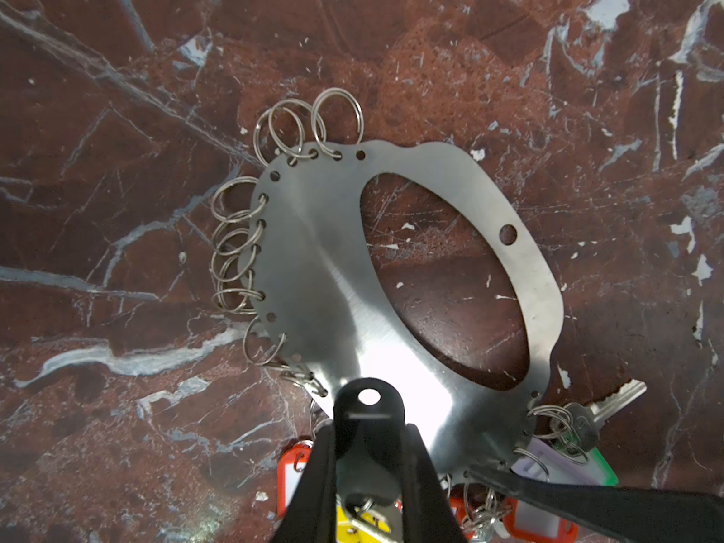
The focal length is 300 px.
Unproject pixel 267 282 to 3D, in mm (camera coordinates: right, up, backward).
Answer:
(-43, -5, -139)

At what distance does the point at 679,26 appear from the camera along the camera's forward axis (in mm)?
128

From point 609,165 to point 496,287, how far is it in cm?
7.3

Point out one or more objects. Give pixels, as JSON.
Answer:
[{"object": "keyring", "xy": [312, 262]}]

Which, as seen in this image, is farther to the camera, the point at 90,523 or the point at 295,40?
the point at 90,523

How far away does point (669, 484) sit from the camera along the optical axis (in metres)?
0.166

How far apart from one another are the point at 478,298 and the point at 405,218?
0.167ft

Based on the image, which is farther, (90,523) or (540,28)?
(90,523)

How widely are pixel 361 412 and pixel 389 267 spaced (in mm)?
67

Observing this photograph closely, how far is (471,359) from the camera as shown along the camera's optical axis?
150 millimetres

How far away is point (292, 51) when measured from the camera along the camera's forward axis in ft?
0.412

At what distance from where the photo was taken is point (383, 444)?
91 mm

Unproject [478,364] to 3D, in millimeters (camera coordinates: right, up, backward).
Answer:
(58, -43, -151)

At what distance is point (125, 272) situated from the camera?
138 mm

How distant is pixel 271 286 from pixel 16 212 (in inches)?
4.34

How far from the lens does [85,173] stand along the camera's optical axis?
0.131 meters

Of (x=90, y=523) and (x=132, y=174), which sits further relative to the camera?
(x=90, y=523)

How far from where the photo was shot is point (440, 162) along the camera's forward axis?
0.134 m
